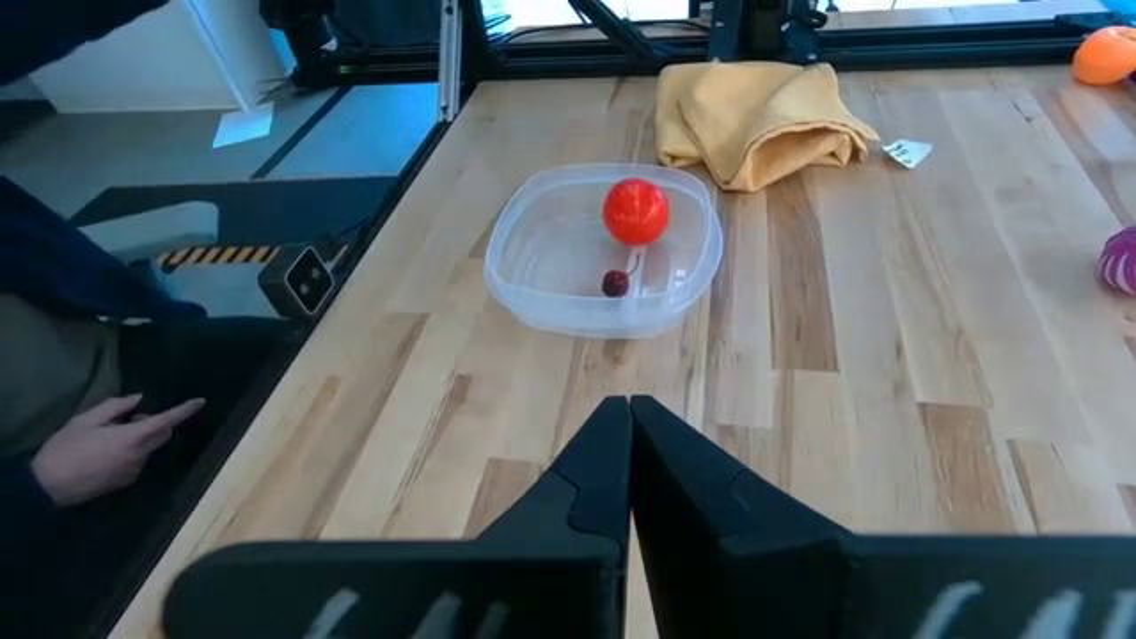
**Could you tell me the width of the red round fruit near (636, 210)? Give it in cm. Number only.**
5.1

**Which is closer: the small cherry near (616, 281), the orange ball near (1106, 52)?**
small cherry

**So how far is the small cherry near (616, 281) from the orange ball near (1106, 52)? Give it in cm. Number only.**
58.3

